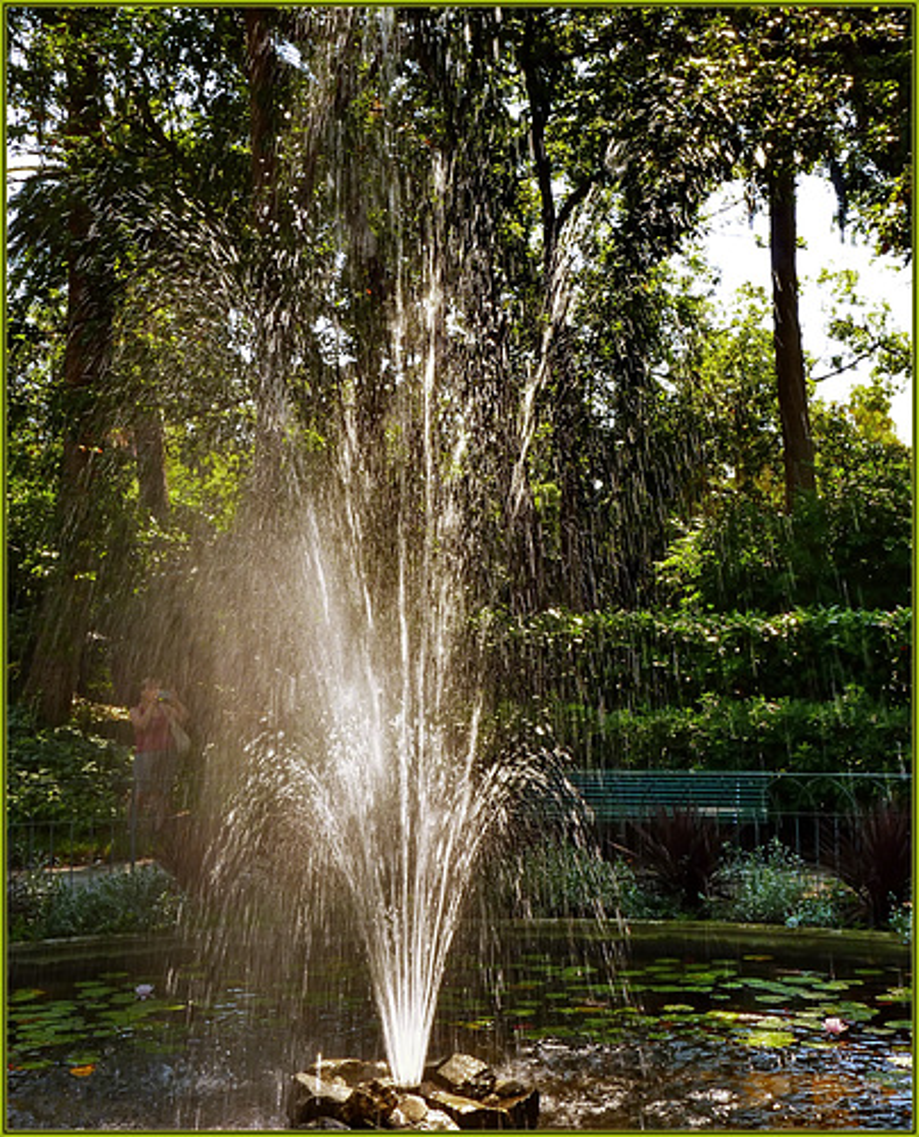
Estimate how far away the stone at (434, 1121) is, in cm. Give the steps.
Edge pixels: (414, 1125), (458, 1125)
Physical size ≈ 16.3 cm
Apparent size = 458 - 414 = 44 px
Focal length ≈ 1220 px
Depth = focal length * physical size / apparent size = 1220 * 16.3 / 44 = 452.0 cm
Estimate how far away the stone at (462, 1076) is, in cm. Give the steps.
Edge pixels: (428, 1067), (492, 1092)
Physical size ≈ 26.6 cm
Apparent size = sqrt((492 - 428)^2 + (1092 - 1067)^2) = 69 px
Depth = focal length * physical size / apparent size = 1220 * 26.6 / 69 = 470.3 cm
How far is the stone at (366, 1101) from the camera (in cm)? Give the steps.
Edge pixels: (343, 1104), (398, 1104)
Physical size ≈ 20.4 cm
Apparent size = 398 - 343 = 55 px
Depth = focal length * physical size / apparent size = 1220 * 20.4 / 55 = 452.5 cm
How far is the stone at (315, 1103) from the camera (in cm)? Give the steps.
Edge pixels: (290, 1095), (350, 1095)
Physical size ≈ 22.4 cm
Apparent size = 350 - 290 = 60 px
Depth = focal length * physical size / apparent size = 1220 * 22.4 / 60 = 455.5 cm
